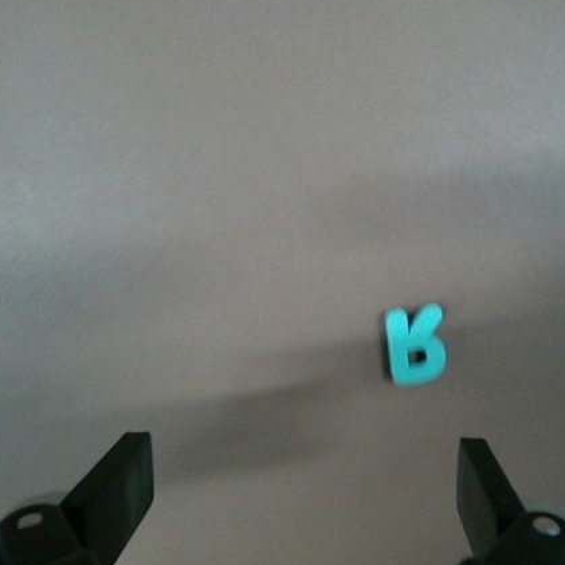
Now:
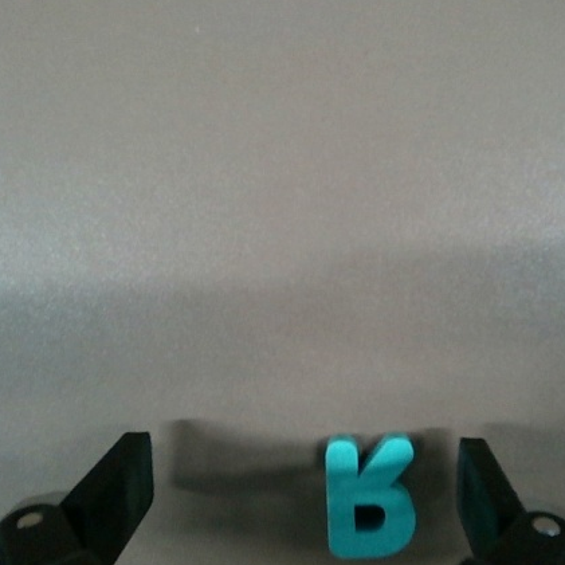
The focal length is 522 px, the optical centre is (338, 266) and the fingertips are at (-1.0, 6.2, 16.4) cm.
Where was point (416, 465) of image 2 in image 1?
[443, 323]
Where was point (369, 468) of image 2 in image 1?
[414, 326]
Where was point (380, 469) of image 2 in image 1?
[422, 326]
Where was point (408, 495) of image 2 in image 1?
[440, 342]
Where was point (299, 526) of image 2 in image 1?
[370, 369]
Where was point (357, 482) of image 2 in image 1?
[408, 336]
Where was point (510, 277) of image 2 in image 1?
[495, 194]
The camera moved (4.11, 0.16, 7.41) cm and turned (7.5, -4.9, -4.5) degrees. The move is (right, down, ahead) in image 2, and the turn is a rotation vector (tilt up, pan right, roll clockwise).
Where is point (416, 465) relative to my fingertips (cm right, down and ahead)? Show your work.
Same point in image 1: (443, 323)
Lens distortion: small
With the camera's turn undone = (443, 323) rotated by (-7.5, 4.9, 4.5) degrees = (486, 406)
Shift in x = 486 − 416 = 70 px
Pixels from centre = 486 − 338 = 148 px
Depth = (focal length × move right − pixels from centre × move ahead) ÷ shift = (522 × 4.11 − 148 × 7.41) ÷ 70 = (2145.42 − 1096.68) ÷ 70 = 1048.74 ÷ 70 = 15.0 cm
Right of the camera = (x − centre x) × depth ÷ focal length = (416 − 338) × 15.0 ÷ 522 = 2.2 cm
Down from the camera = (y − centre y) × depth ÷ focal length = (465 − 266) × 15.0 ÷ 522 = 5.7 cm
Offset = (right, down, depth) − fingertips = (2.2, 5.7, 15.0) − (-1.0, 6.2, 16.4) = (3.2, -0.5, -1.4) cm
Is that point where the fingertips would close? maybe
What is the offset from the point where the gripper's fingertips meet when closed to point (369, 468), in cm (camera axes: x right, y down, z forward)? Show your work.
Same point in image 1: (414, 326)
Lens distortion: small
With the camera's turn undone = (414, 326) rotated by (-7.5, 4.9, 4.5) degrees = (455, 406)
Shift in x = 455 − 369 = 86 px
Pixels from centre = 455 − 338 = 117 px
Depth = (focal length × move right − pixels from centre × move ahead) ÷ shift = (522 × 4.11 − 117 × 7.41) ÷ 86 = (2145.42 − 866.97) ÷ 86 = 1278.45 ÷ 86 = 14.9 cm
Right of the camera = (x − centre x) × depth ÷ focal length = (369 − 338) × 14.9 ÷ 522 = 0.9 cm
Down from the camera = (y − centre y) × depth ÷ focal length = (468 − 266) × 14.9 ÷ 522 = 5.8 cm
Offset = (right, down, depth) − fingertips = (0.9, 5.8, 14.9) − (-1.0, 6.2, 16.4) = (1.9, -0.4, -1.5) cm
Is that point where the fingertips would close? yes
